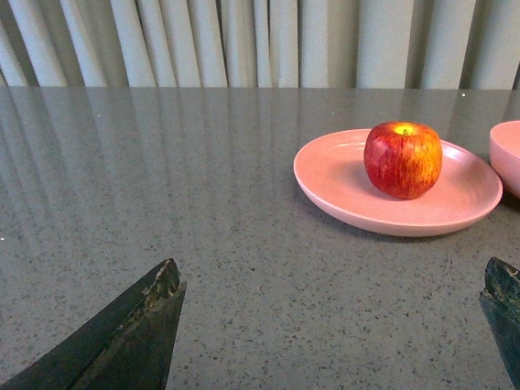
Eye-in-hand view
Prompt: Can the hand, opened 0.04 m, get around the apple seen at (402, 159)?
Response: no

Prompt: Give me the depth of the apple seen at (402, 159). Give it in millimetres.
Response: around 311 mm

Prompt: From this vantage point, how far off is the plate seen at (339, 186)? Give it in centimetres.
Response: around 36.6 cm

